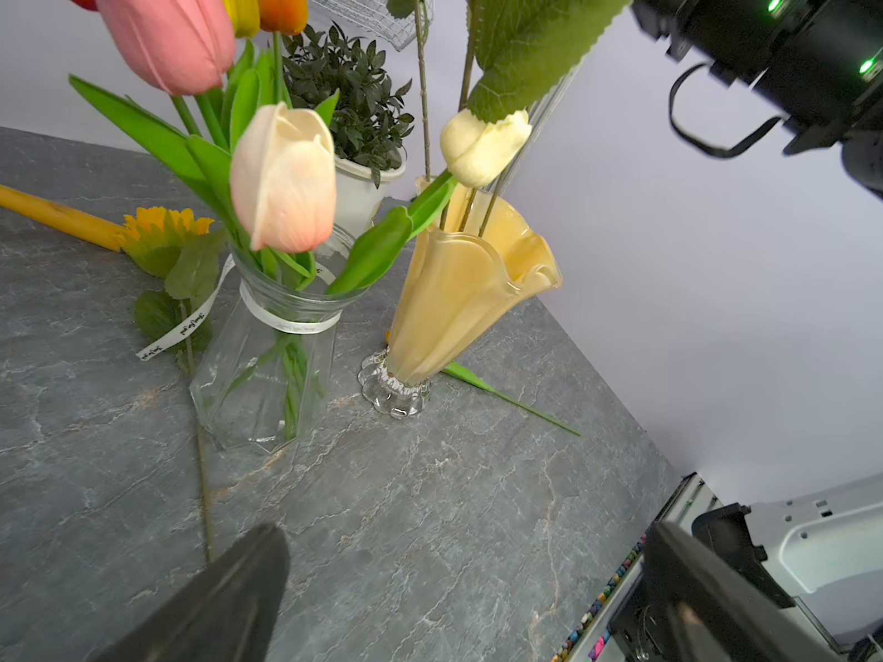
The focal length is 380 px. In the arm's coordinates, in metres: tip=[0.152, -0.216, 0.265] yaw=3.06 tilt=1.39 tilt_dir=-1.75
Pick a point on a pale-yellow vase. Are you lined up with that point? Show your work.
Pale-yellow vase: pixel (458, 302)
Going straight down, the gripper lands: below the image
Gap right in the image ~ 0.041 m
Gap up in the image ~ 0.221 m
Image right, in the arm's axes = (cos(yaw), sin(yaw)) = (cos(3.06), sin(3.06)) = (-0.997, 0.082)
Image up, in the arm's axes = (-sin(yaw), cos(yaw)) = (-0.082, -0.997)
Move = gap right * image right + gap up * image up = 0.041 * (-0.997, 0.082) + 0.221 * (-0.082, -0.997) = (-0.059, -0.217) m
Target = tip + move = (0.152, -0.216) + (-0.059, -0.217) = (0.093, -0.433) m
Distance to move = sqrt((-0.059)**2 + (-0.217)**2) = 0.225 m
Lined up (within 0.02 m)? 0.225 >= 0.02, so no
